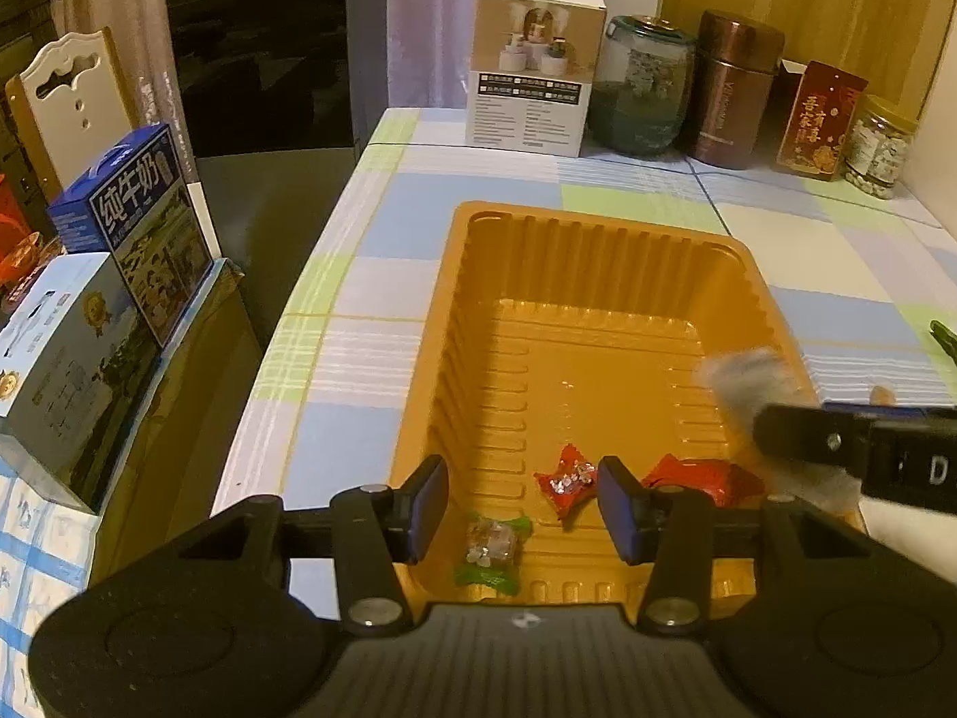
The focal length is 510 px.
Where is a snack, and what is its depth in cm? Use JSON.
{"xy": [494, 543], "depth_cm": 23.1}
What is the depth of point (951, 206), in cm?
57.9
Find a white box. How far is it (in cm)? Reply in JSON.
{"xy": [536, 35], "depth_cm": 45.6}
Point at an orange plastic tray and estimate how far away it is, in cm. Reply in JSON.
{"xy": [570, 328], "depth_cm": 36.0}
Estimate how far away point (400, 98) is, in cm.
142.6
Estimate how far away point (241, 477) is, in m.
0.248
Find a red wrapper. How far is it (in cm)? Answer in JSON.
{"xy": [570, 484], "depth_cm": 25.3}
